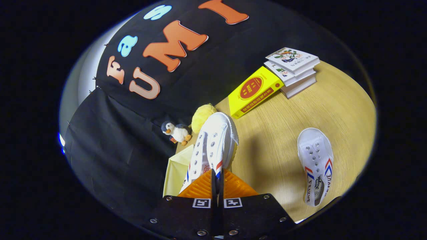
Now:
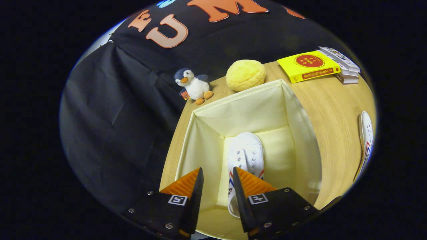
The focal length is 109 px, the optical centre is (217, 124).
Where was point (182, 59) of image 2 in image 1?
[166, 106]
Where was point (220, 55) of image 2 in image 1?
[191, 101]
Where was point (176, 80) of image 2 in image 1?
[163, 131]
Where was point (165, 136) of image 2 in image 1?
hidden
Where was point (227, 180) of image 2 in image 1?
hidden
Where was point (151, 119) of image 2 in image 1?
[156, 157]
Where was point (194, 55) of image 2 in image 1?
[173, 104]
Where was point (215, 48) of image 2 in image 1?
[184, 96]
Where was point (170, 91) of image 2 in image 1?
hidden
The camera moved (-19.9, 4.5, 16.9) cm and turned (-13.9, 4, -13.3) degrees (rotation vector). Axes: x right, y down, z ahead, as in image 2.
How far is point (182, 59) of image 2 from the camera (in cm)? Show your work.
In image 1: (166, 106)
Lens distortion: too large to triangulate
Depth ≈ 60.9 cm
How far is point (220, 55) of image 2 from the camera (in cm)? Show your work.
In image 1: (191, 101)
Lens distortion: too large to triangulate
Depth ≈ 54.3 cm
